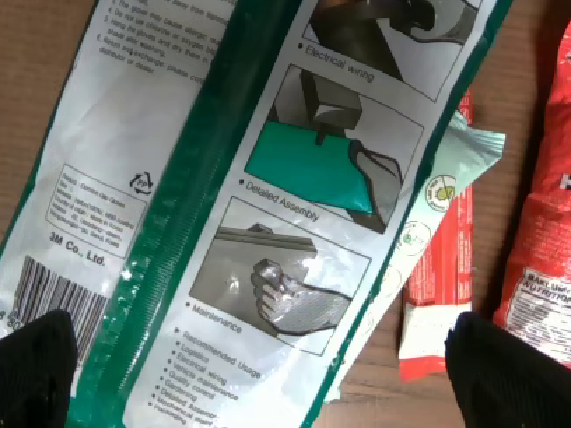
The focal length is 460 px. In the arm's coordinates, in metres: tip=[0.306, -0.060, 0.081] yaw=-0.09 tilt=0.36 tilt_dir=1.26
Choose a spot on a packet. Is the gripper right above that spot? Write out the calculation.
Packet: pixel (191, 224)
Where the gripper would land: (241, 259)
Error right in the picture ≈ -0.017 m
Error up in the picture ≈ 0.012 m
Picture right, in the arm's axes = (cos(yaw), sin(yaw)) = (cos(-0.09), sin(-0.09)) = (0.996, -0.090)
Picture up, in the arm's axes = (-sin(yaw), cos(yaw)) = (0.090, 0.996)
Move = error right × picture right + error up × picture up = -0.017 × (0.996, -0.090) + 0.012 × (0.090, 0.996) = (-0.016, 0.013) m
Goal = tip + move = (0.306, -0.060) + (-0.016, 0.013) = (0.290, -0.047) m
Length of the move = √((-0.016)² + 0.013²) = 0.021 m
Lined up (within 0.02 m)? 0.021 ≥ 0.02, so no
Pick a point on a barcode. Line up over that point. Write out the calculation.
Barcode: pixel (48, 293)
Where the gripper would land: (241, 259)
Error right in the picture ≈ -0.070 m
Error up in the picture ≈ -0.016 m
Picture right, in the arm's axes = (cos(yaw), sin(yaw)) = (cos(-0.09), sin(-0.09)) = (0.996, -0.090)
Picture up, in the arm's axes = (-sin(yaw), cos(yaw)) = (0.090, 0.996)
Move = error right × picture right + error up × picture up = -0.070 × (0.996, -0.090) + (-0.016) × (0.090, 0.996) = (-0.071, -0.010) m
Goal = tip + move = (0.306, -0.060) + (-0.071, -0.010) = (0.235, -0.070) m
Length of the move = √((-0.071)² + (-0.010)²) = 0.072 m
Lined up to begin with (within 0.02 m)? 0.072 ≥ 0.02, so no
